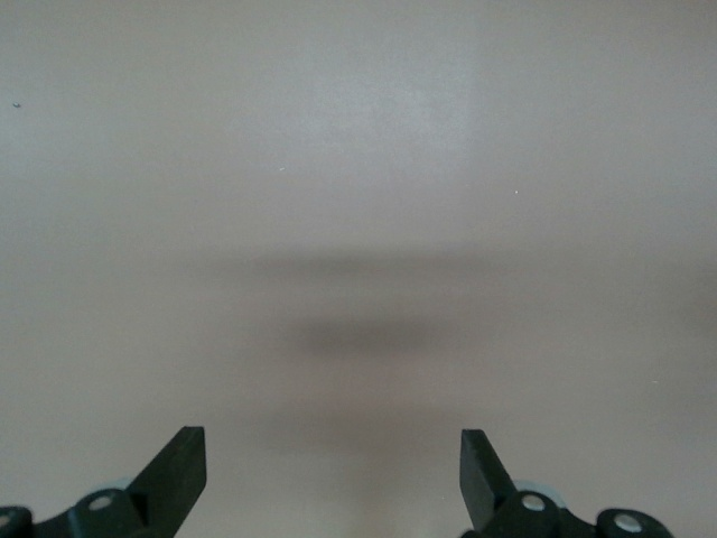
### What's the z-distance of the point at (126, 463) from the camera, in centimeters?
around 60.6 centimeters

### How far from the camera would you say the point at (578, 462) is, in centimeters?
around 58.0 centimeters

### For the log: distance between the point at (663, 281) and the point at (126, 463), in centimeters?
around 74.8 centimeters

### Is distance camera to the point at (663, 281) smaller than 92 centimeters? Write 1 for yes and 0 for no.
1

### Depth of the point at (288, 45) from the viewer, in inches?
around 18.7 inches

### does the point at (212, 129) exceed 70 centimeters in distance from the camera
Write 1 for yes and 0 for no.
0

